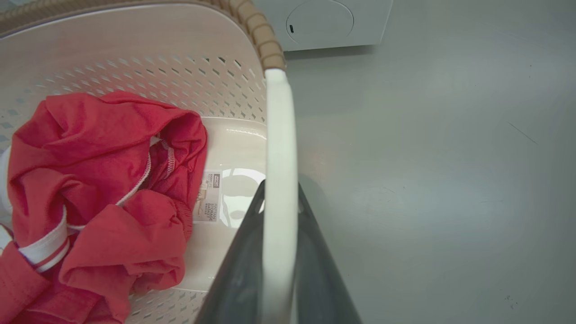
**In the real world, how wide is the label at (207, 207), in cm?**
2.2 cm

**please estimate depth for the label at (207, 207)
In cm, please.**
21.0 cm

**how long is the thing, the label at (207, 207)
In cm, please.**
4.9 cm

